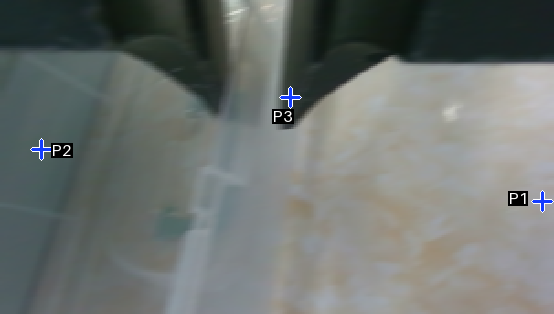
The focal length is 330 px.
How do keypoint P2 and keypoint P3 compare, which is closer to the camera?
keypoint P3
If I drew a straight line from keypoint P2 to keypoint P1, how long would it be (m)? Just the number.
0.378
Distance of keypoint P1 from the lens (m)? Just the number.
0.153
